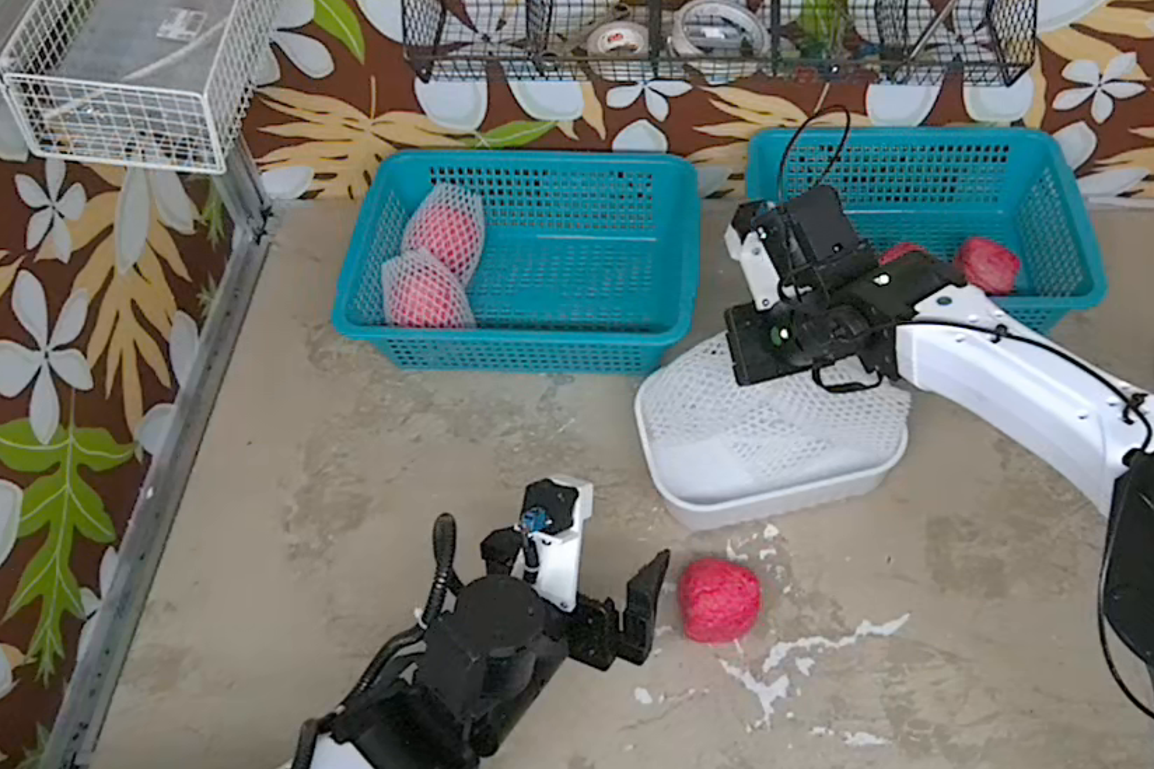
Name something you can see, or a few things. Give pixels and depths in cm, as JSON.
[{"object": "tape roll in wire basket", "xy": [609, 39], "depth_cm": 98.0}, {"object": "silver object in wire basket", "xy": [720, 30], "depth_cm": 98.7}]
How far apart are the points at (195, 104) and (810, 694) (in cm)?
68.5
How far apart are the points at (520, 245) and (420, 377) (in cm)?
20.4
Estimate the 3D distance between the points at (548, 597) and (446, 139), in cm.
63.8
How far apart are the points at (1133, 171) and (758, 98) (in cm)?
47.2
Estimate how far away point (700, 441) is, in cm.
95.5
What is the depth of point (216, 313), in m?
1.193
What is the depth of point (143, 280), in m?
1.042
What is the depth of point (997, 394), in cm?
60.7
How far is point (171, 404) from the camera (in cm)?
110.2
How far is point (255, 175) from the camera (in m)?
1.234
